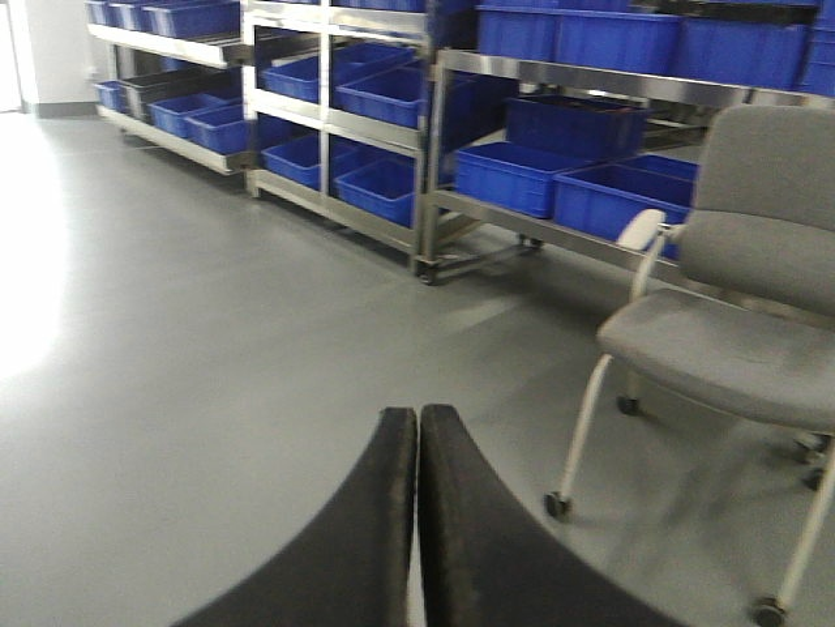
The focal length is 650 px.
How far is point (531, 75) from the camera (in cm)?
205.4
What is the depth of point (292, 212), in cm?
333.5
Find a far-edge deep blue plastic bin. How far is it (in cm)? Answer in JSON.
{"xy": [598, 199], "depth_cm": 205.3}
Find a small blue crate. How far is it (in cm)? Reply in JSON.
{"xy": [509, 175], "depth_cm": 228.9}
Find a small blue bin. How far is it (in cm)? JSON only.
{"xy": [630, 42], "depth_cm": 185.5}
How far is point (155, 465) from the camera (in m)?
1.505
